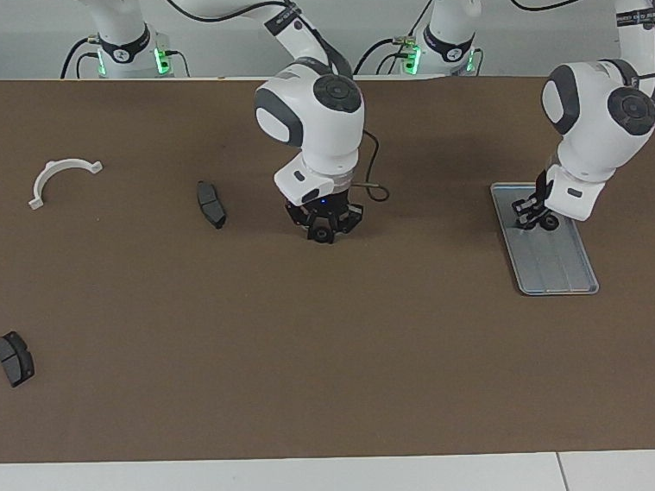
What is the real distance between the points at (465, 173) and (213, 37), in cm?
118.3
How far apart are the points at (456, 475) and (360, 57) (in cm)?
102.3
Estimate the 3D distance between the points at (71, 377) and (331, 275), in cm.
45.7
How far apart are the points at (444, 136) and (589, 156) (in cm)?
40.1
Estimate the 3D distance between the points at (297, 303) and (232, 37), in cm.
128.1
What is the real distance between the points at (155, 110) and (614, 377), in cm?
100.7
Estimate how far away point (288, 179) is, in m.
0.82
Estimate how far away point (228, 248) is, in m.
0.98
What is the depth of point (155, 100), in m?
1.20
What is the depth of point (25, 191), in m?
1.04
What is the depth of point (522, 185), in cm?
105.7
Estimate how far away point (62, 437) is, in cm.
78.7
